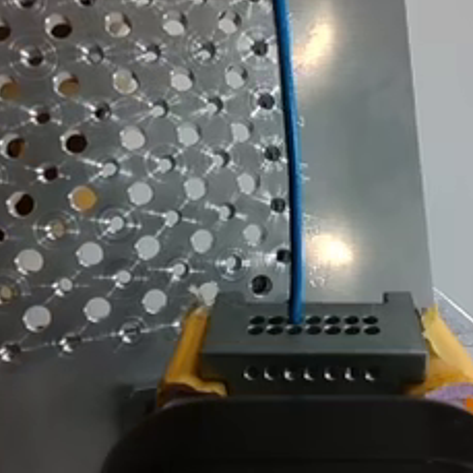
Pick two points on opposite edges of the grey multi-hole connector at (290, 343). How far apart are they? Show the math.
Actual size ~ 3.9 cm
Endpoints: (205, 343), (424, 343)
Size in the image = 424 - 205 = 219 px
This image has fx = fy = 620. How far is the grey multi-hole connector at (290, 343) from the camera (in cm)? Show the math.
Depth = focal length * actual size / size in the image = 620 * 3.9 / 219 = 11.0 cm
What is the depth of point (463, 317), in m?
0.280
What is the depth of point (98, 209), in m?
0.222
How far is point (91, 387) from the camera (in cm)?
22.3
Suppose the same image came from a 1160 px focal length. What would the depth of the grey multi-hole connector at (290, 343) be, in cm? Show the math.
Depth = focal length * actual size / size in the image = 1160 * 3.9 / 219 = 20.7 cm
